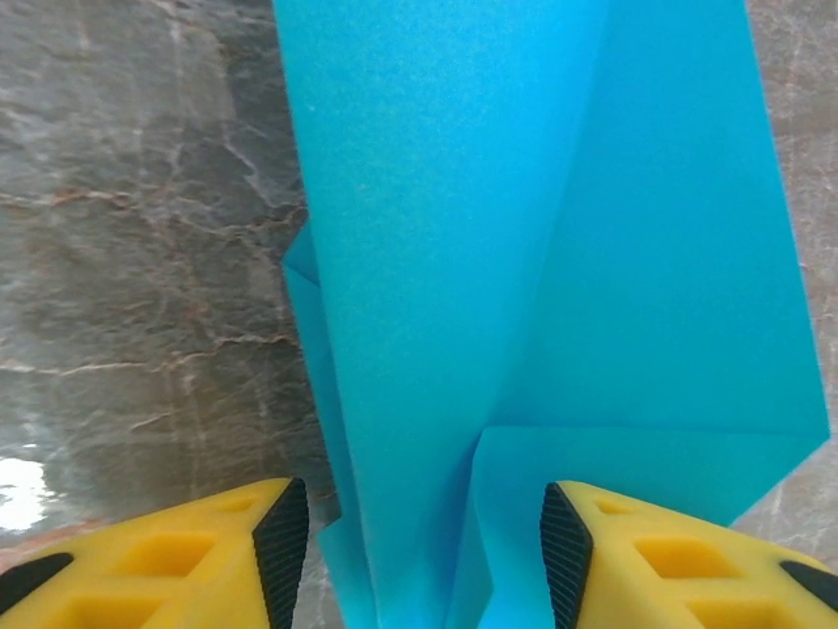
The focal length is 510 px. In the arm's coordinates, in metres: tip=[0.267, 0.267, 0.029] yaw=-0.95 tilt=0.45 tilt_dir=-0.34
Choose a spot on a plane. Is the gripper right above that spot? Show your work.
Plane: pixel (550, 262)
Where the gripper would land: (417, 490)
Offset right in the image ≈ 0.030 m
Offset up in the image ≈ 0.042 m
Image right, in the arm's axes = (cos(yaw), sin(yaw)) = (cos(-0.95), sin(-0.95)) = (0.582, -0.813)
Image up, in the arm's axes = (-sin(yaw), cos(yaw)) = (0.813, 0.582)
Move = offset right · image right + offset up · image up = 0.030 · (0.582, -0.813) + 0.042 · (0.813, 0.582) = (0.052, 0.000) m
Goal = tip + move = (0.267, 0.267) + (0.052, 0.000) = (0.319, 0.267) m
Distance to move = √(0.052² + 0.000²) = 0.052 m
Lined up (within 0.02 m)? 0.052 ≥ 0.02, so no
